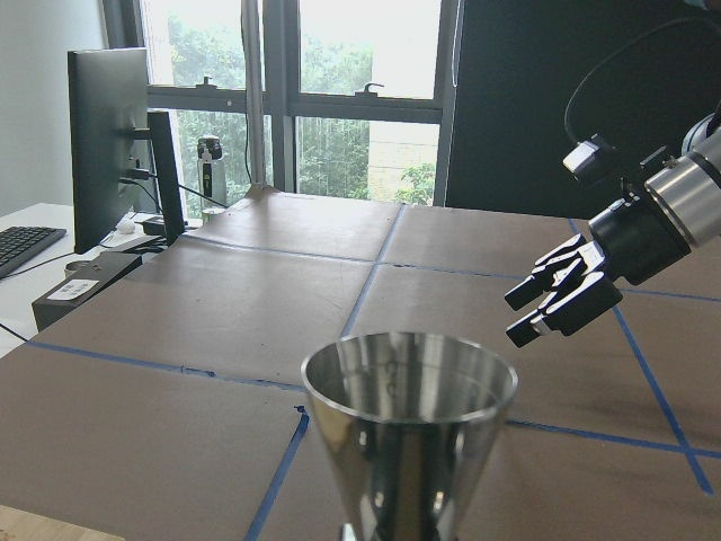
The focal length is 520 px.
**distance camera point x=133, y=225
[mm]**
That's 1338 millimeters.

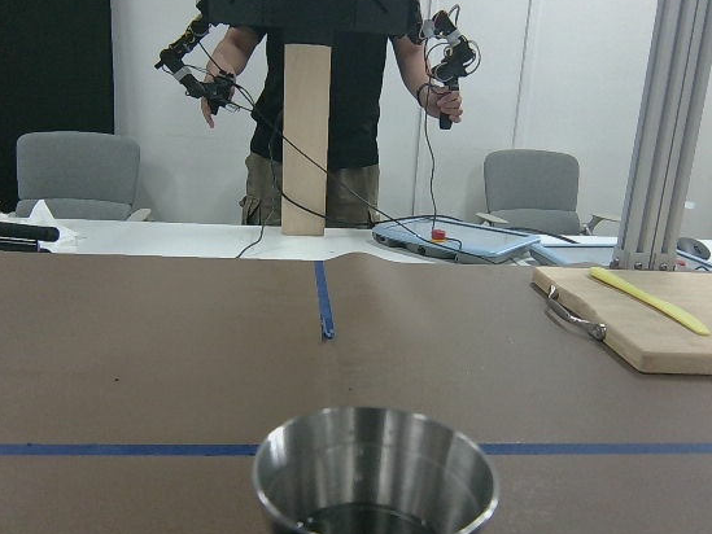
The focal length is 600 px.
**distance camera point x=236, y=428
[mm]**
That's 349 millimeters.

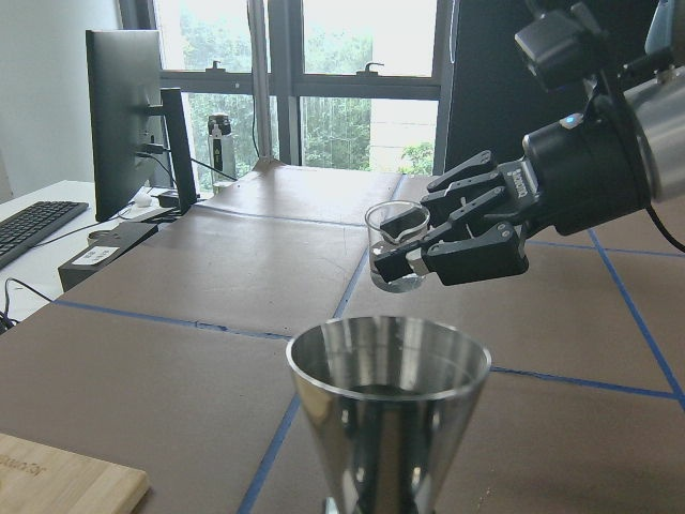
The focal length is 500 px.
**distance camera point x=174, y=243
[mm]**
That's 890 millimeters.

